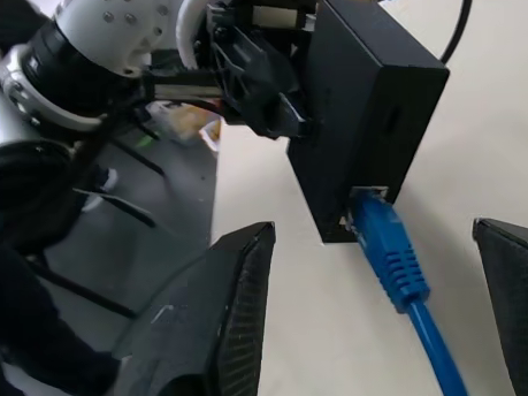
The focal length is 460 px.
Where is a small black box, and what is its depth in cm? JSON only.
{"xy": [372, 82], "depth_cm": 11.2}
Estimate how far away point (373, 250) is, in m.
0.12
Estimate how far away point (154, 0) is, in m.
0.24
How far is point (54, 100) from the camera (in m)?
0.27
